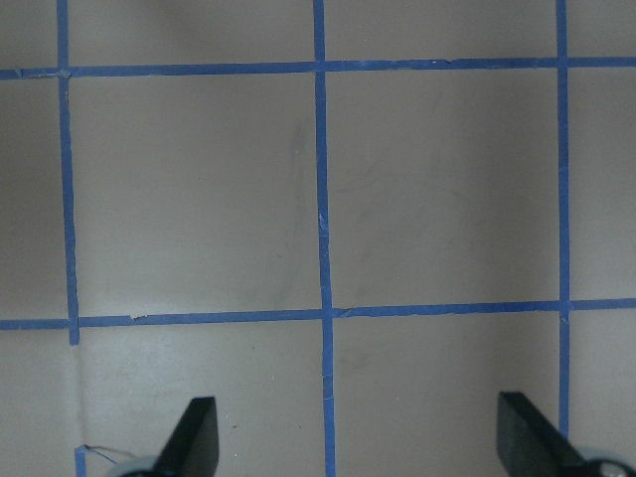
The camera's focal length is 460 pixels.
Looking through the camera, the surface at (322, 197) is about 44.9 cm away.
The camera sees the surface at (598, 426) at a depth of 47.1 cm.
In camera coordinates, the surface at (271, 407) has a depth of 45.9 cm.
